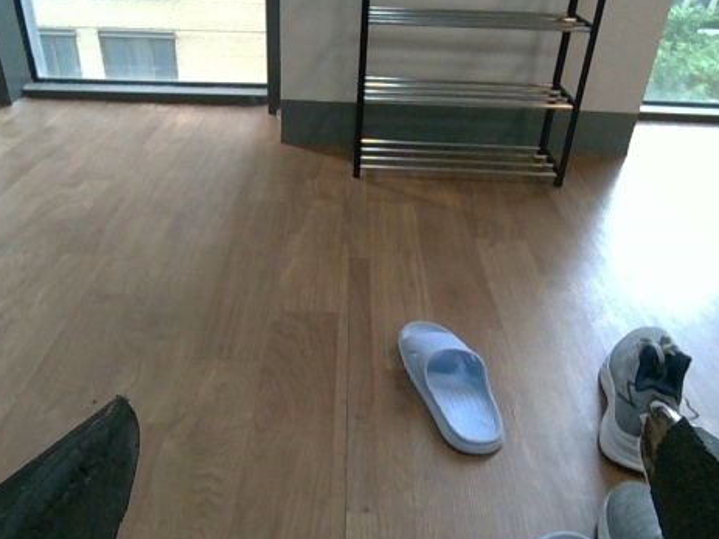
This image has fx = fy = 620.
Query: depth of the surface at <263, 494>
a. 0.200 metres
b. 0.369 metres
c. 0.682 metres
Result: c. 0.682 metres
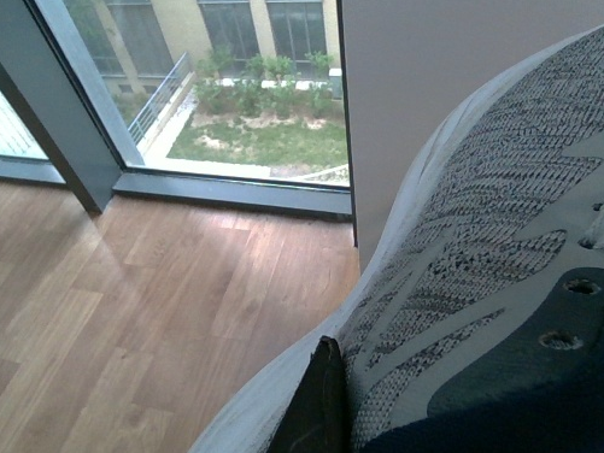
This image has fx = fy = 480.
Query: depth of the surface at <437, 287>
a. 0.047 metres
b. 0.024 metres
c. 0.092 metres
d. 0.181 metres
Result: c. 0.092 metres
